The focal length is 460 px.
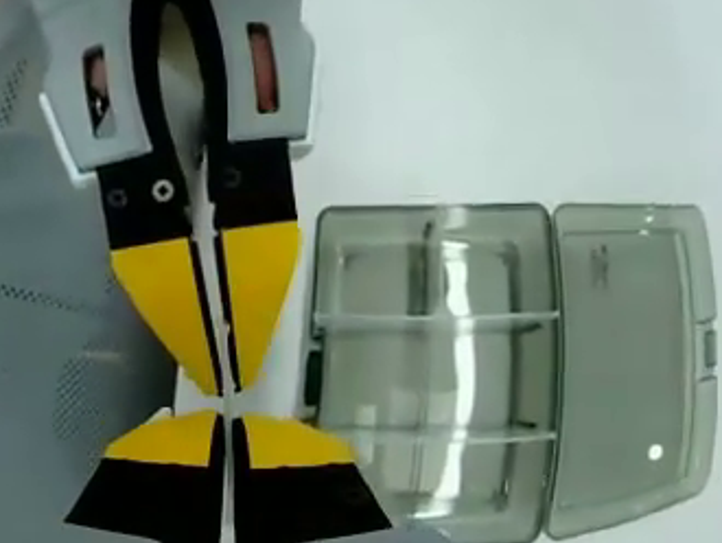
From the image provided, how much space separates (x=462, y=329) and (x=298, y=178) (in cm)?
13.0

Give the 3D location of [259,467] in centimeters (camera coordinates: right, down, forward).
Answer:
(-1.8, 3.9, 8.4)

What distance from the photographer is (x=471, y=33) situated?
0.295 meters

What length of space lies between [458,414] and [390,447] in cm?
3.9

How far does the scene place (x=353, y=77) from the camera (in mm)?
289

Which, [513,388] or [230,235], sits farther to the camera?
[513,388]

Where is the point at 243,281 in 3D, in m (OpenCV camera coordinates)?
(-0.030, 0.003, 0.115)

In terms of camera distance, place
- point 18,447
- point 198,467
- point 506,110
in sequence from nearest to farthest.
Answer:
point 198,467 < point 18,447 < point 506,110

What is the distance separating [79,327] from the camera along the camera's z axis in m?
0.235

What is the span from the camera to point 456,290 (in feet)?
0.827

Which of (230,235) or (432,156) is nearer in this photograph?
(230,235)

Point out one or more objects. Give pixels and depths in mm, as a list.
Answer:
- box (429, 362): 243 mm

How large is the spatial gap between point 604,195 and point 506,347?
11.3 cm

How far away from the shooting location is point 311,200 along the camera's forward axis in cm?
26.9

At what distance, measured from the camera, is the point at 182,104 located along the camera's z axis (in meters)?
0.277

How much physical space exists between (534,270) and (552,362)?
1.96 inches

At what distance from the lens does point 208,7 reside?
105 millimetres

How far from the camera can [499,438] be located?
232mm
